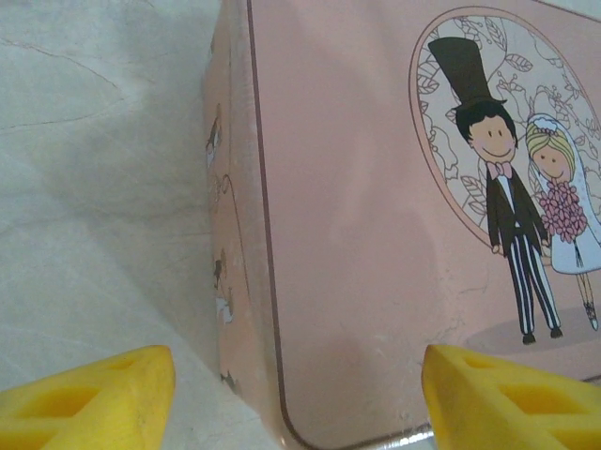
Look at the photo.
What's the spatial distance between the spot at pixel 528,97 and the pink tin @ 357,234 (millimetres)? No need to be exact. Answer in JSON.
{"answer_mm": 114}
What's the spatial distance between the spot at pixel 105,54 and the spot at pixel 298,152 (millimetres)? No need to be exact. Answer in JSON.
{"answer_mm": 135}
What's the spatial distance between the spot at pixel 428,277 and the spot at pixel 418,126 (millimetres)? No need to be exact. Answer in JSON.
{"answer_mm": 54}
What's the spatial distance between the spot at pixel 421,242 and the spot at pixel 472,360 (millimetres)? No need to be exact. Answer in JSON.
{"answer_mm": 46}
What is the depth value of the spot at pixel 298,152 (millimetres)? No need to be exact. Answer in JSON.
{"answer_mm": 109}
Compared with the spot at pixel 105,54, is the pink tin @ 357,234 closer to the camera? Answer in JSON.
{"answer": true}
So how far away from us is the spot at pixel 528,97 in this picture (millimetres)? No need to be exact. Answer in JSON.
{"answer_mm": 160}
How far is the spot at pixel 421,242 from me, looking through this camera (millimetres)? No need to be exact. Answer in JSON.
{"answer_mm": 119}
